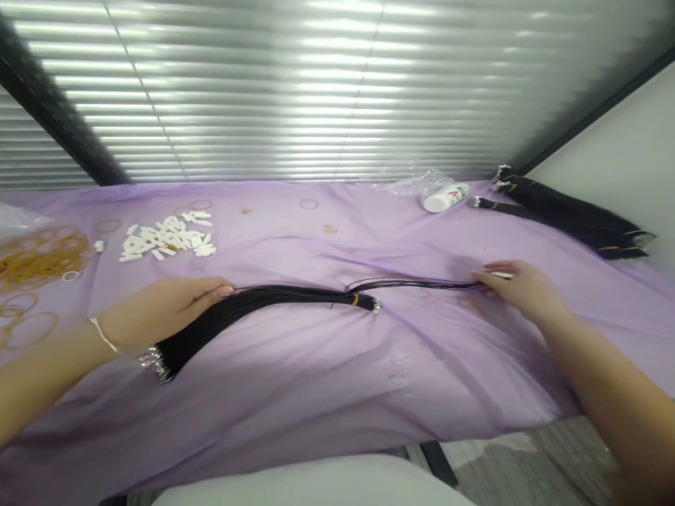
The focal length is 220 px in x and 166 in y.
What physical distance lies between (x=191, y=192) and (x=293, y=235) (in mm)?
276

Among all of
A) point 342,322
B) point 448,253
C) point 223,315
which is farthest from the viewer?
point 448,253

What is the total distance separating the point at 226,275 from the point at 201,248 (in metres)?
0.086

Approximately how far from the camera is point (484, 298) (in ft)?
1.344

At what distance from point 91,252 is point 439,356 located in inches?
22.48

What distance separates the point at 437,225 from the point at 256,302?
0.426 metres

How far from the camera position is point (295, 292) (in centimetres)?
28.9

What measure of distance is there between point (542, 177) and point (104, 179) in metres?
1.067

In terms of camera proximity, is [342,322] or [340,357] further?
[342,322]

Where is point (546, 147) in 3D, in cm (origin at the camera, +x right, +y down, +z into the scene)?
(50.7, -35.2, 67.4)

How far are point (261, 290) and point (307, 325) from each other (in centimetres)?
9.4

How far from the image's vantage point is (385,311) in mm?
348

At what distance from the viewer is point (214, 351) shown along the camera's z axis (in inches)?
9.99

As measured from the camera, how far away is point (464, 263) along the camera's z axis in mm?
450

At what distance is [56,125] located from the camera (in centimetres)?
28.4

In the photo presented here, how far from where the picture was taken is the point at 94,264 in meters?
0.286

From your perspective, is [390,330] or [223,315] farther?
[390,330]

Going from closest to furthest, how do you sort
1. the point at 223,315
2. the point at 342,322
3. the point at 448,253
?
the point at 223,315 → the point at 342,322 → the point at 448,253

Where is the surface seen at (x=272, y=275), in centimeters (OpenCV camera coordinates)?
(-10.7, 4.9, 34.6)

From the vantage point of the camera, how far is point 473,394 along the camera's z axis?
0.981ft

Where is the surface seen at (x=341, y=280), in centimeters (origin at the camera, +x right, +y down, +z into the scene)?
(0.3, 5.9, 36.5)

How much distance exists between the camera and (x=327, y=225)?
1.497 feet
